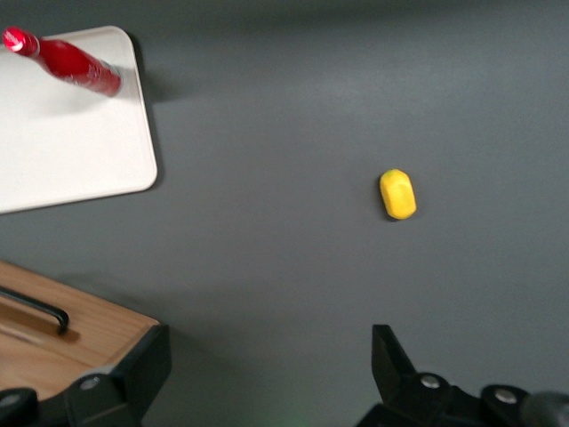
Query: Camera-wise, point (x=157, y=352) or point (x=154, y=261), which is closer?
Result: Point (x=157, y=352) is closer to the camera.
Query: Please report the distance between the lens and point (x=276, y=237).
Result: 585 mm, roughly.
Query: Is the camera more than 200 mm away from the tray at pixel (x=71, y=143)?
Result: yes
